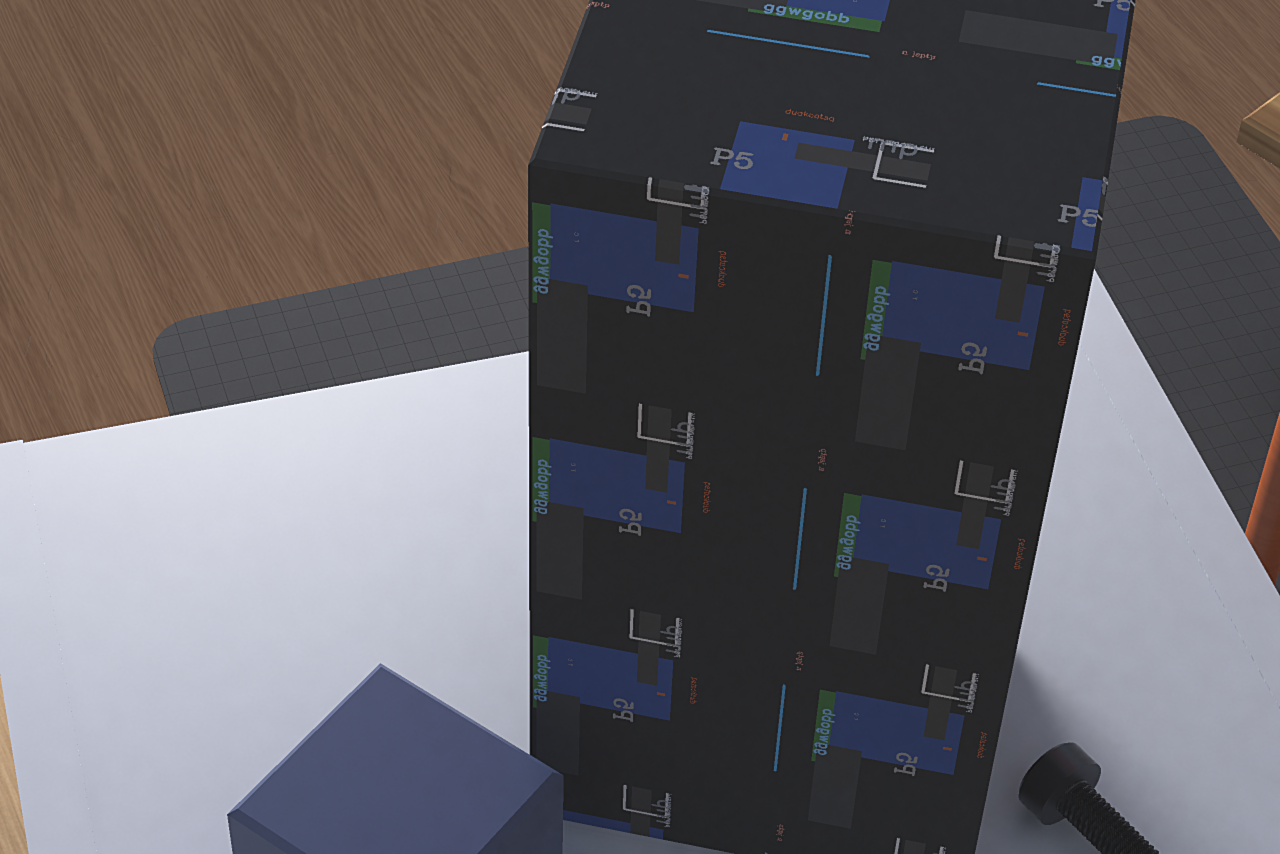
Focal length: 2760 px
What is the depth value of point (659, 759)? Answer in a sentence.

The scene depth at point (659, 759) is 0.496 m.

Is point (438, 39) out past 1 m from the camera?

yep

Which one is farther, camera-wise: point (1263, 499) or point (191, 618)? Answer in a sentence.

Of point (1263, 499) and point (191, 618), the camera is farther from point (1263, 499).

Hey, which is nearer the camera, point (706, 568) or point (1239, 507)? Answer in a sentence.

Depth-wise, of point (706, 568) and point (1239, 507), the nearer is point (706, 568).

What depth would a depth sensor at the camera report for point (1260, 537)? Answer in a sentence.

Point (1260, 537) has a depth from the camera of 0.650 m.

Measure how far point (1239, 507) and point (191, 618) are from each other. Answer in a sentence.

The real-world distance between point (1239, 507) and point (191, 618) is approximately 0.391 m.

